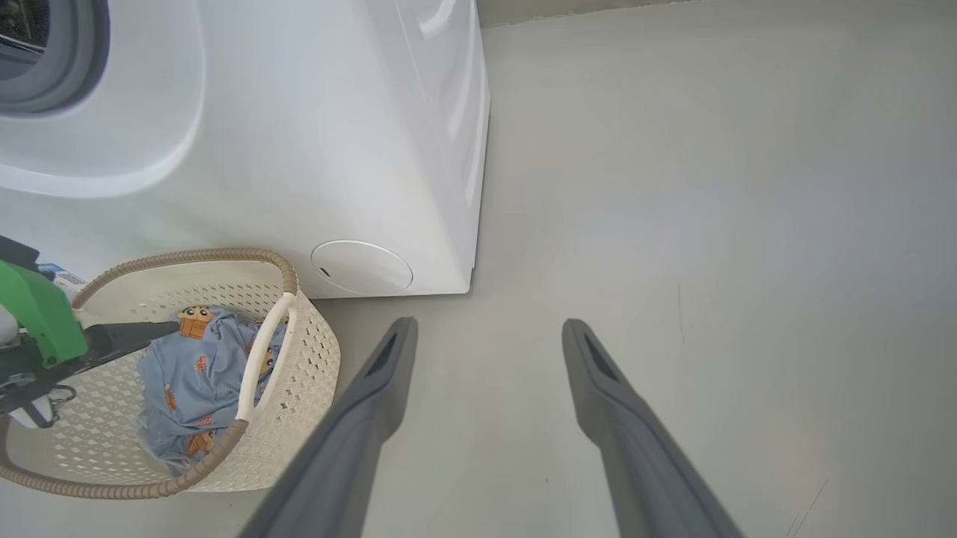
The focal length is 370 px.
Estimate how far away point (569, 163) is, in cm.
54.7
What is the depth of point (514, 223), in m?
0.500
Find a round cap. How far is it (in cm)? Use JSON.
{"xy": [361, 266], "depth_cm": 39.1}
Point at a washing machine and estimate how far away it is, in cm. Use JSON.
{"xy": [313, 127], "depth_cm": 25.0}
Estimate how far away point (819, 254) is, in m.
0.397
